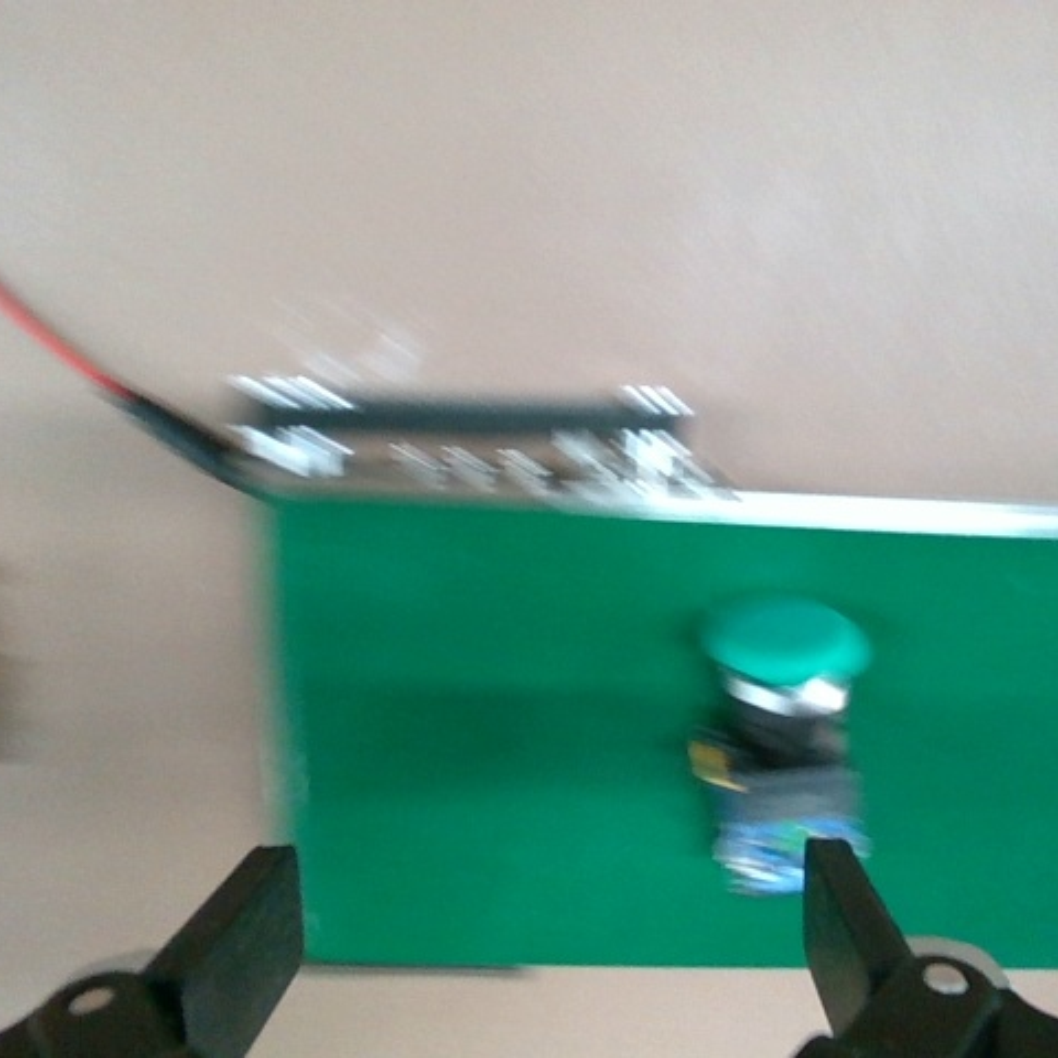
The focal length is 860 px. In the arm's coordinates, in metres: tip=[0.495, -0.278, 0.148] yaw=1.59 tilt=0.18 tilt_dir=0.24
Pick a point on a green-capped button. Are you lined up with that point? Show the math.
Green-capped button: pixel (783, 640)
Going straight down, the gripper lands at: (562, 678)
Offset right in the picture ≈ 0.062 m
Offset up in the picture ≈ 0.012 m
Picture right, in the arm's axes = (cos(yaw), sin(yaw)) = (cos(1.59), sin(1.59)) = (-0.019, 1.000)
Picture up, in the arm's axes = (-sin(yaw), cos(yaw)) = (-1.000, -0.019)
Move = offset right × picture right + offset up × picture up = 0.062 × (-0.019, 1.000) + 0.012 × (-1.000, -0.019) = (-0.013, 0.062) m
Goal = tip + move = (0.495, -0.278) + (-0.013, 0.062) = (0.482, -0.216) m
Length of the move = √((-0.013)² + 0.062²) = 0.063 m
Lined up (within 0.02 m)? 0.063 ≥ 0.02, so no
